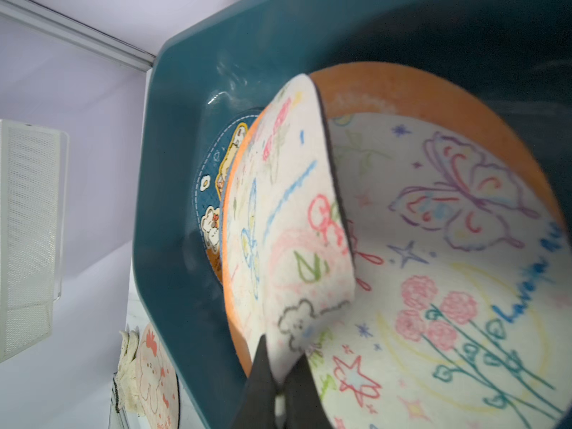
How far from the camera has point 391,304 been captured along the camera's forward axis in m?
0.124

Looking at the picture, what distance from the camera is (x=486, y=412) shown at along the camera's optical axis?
10.4 cm

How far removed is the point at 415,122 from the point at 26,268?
1.686ft

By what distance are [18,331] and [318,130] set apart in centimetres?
52.8

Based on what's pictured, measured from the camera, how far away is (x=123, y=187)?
518 mm

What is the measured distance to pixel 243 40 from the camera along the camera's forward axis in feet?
0.587

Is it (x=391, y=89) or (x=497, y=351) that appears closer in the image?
(x=497, y=351)

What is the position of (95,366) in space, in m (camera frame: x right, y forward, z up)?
(-0.477, 0.587, -0.354)

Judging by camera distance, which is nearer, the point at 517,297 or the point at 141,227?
the point at 517,297

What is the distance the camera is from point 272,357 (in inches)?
2.82

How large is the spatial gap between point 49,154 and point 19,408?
56.1 centimetres

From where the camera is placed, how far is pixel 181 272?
29.0 centimetres

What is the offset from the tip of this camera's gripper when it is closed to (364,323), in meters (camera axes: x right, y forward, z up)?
(0.044, 0.034, -0.005)

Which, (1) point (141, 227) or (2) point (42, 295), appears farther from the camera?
(2) point (42, 295)

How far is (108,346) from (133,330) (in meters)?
0.185

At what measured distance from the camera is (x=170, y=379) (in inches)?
14.68

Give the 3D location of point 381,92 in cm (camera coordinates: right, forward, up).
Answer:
(5.0, 12.7, 5.9)

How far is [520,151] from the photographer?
100 millimetres

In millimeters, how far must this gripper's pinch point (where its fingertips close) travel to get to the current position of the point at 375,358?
63

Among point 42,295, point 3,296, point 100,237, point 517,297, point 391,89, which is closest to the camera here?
point 517,297

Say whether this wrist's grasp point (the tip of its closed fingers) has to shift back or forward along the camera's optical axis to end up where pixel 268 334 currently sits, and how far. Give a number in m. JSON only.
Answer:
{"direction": "back", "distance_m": 0.023}

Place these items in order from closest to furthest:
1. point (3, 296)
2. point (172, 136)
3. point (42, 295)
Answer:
point (172, 136) < point (3, 296) < point (42, 295)

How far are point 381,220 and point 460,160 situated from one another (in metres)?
0.041

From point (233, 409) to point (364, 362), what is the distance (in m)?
0.101

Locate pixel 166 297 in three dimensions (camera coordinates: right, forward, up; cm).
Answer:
(-12.9, 25.6, -8.3)

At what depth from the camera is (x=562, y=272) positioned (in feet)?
0.309

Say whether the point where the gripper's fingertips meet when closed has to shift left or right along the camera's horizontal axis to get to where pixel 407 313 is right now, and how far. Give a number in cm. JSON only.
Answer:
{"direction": "right", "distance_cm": 6.2}
